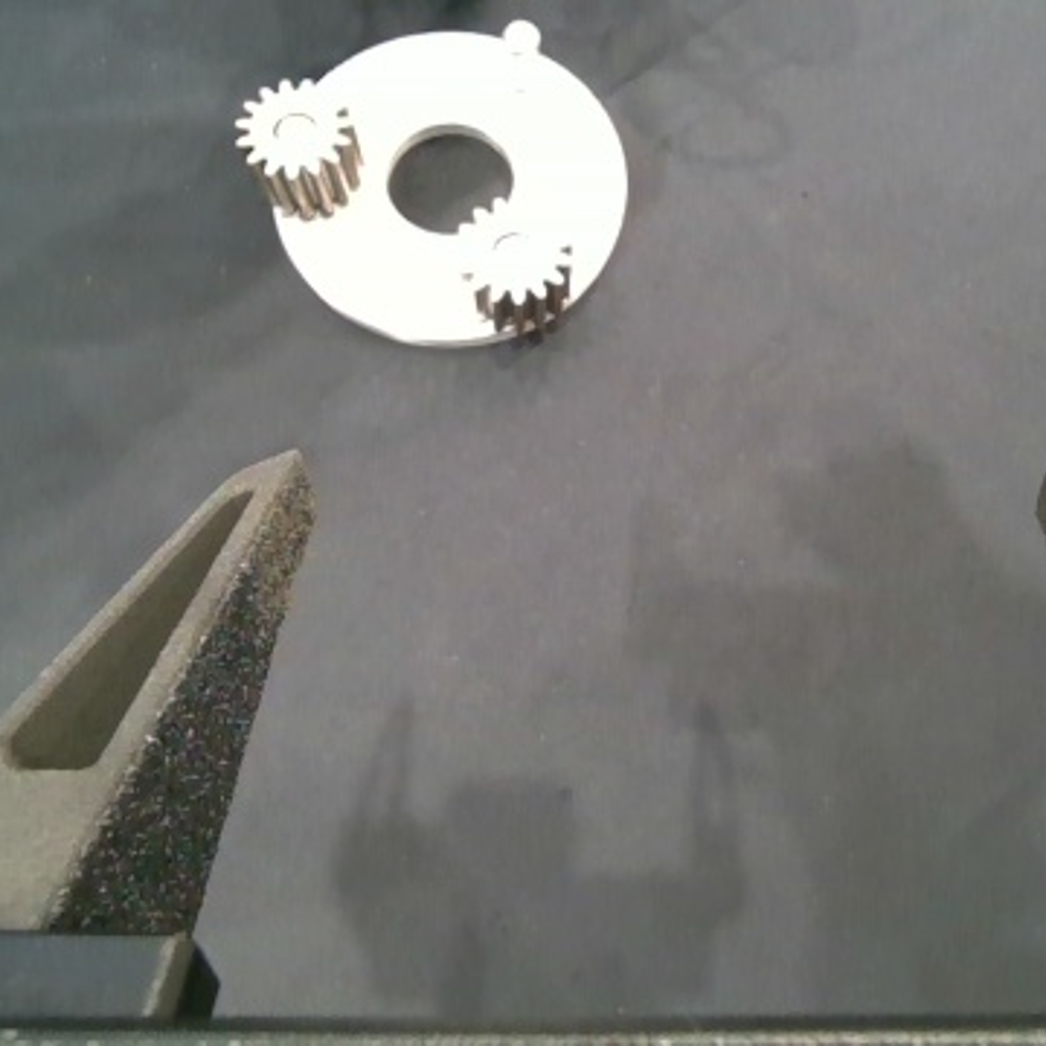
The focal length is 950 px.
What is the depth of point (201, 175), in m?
0.371
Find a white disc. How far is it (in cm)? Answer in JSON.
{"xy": [437, 85], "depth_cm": 37.2}
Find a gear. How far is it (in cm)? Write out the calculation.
Location: (300, 146)
Edges: (256, 173), (352, 125)
Span in pixels = √((352 - 256)² + (173 - 125)²) = 107 px
Real span ≈ 3.9 cm
Distance from the camera = focal length × real span / span in pixels = 950 × 3.9 / 107 = 34.6 cm
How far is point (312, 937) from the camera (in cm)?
30.5
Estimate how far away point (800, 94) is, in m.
0.395
